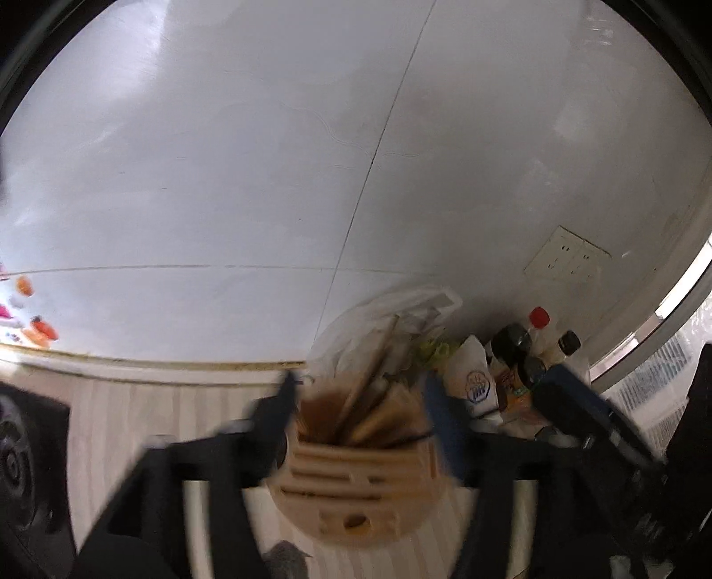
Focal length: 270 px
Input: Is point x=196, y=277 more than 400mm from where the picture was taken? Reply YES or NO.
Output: NO
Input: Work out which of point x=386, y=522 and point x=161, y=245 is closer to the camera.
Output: point x=386, y=522
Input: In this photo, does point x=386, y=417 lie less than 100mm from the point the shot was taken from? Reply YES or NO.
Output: NO
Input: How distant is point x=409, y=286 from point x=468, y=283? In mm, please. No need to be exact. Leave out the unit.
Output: 81
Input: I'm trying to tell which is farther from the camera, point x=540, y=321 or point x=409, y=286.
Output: point x=540, y=321
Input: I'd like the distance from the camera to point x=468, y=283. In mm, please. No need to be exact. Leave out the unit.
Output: 313
